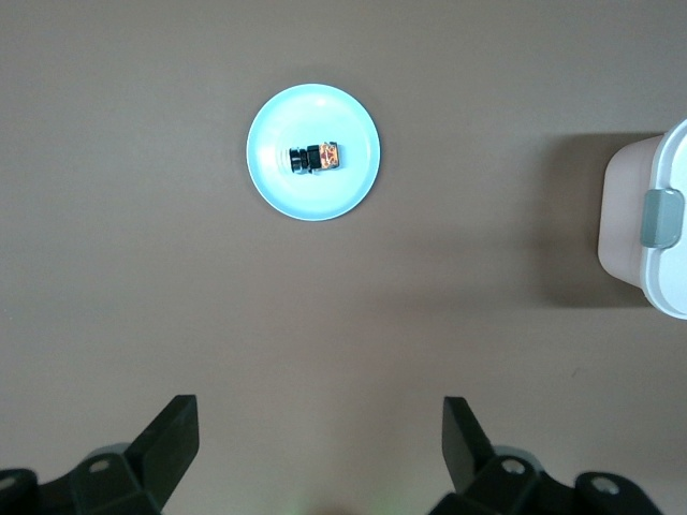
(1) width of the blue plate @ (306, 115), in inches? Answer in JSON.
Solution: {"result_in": 7.3}
